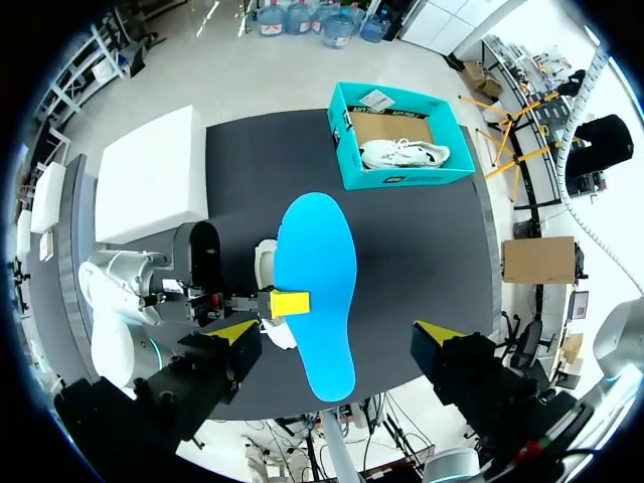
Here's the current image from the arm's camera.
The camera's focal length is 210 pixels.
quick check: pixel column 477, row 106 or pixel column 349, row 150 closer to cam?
pixel column 349, row 150
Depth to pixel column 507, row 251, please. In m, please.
1.71
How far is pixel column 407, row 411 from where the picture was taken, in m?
1.48
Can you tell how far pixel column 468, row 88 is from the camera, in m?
1.88
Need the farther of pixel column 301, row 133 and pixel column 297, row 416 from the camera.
pixel column 297, row 416
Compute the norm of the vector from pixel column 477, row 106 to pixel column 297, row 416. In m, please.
3.70
